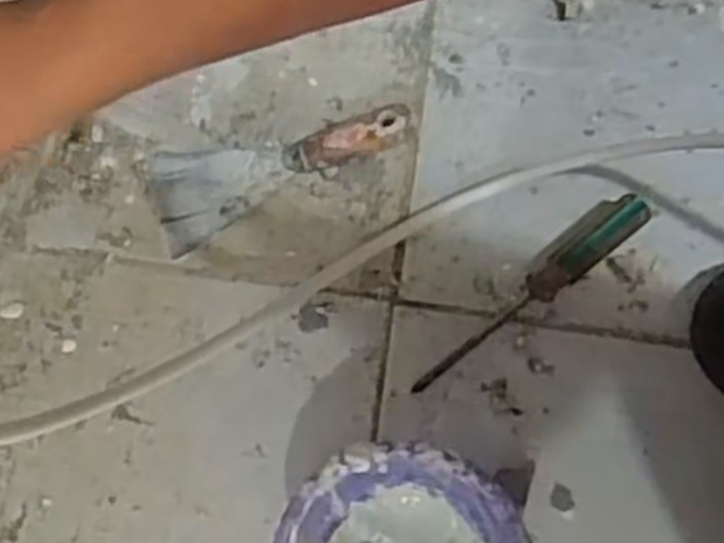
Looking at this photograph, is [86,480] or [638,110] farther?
[638,110]

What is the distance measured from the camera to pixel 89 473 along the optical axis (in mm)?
598

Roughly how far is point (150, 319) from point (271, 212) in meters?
0.101

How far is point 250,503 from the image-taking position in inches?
23.32

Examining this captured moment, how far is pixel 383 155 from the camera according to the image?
25.74 inches

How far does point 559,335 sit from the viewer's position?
2.032 feet

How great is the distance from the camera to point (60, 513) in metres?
0.591

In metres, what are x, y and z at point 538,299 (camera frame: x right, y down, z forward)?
(0.104, 0.016, 0.623)

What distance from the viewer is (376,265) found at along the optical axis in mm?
634

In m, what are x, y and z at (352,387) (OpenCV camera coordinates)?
(-0.006, 0.068, 0.613)

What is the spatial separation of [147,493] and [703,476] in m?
0.313

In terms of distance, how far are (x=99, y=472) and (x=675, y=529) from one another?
1.062 feet

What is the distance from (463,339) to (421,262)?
54mm

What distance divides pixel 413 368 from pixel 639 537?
0.152 m

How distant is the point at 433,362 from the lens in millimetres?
616

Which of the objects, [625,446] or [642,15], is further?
[642,15]

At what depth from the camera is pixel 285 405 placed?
0.610m

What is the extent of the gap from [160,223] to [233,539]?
0.198 metres

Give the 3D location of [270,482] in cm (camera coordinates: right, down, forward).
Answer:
(-5.3, 12.0, 59.7)

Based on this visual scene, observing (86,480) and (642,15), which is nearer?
(86,480)

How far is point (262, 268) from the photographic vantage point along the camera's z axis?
2.090ft
